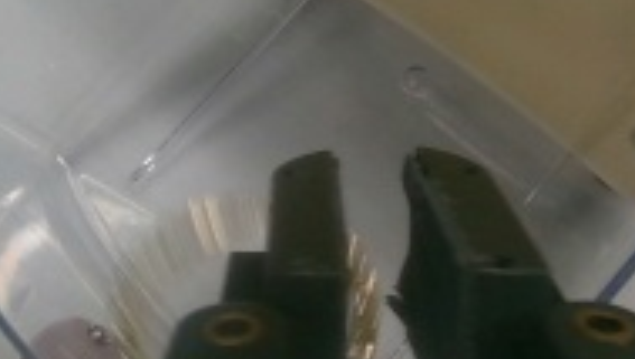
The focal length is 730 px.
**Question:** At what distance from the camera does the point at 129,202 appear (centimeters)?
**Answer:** 17.7 centimeters

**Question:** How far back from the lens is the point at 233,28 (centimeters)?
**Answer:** 19.9 centimeters

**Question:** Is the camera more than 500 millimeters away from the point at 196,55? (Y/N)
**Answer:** N

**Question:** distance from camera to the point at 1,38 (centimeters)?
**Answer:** 20.3 centimeters

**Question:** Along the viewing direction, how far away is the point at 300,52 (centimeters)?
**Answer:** 19.5 centimeters

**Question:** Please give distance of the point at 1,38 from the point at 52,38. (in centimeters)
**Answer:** 1.5 centimeters

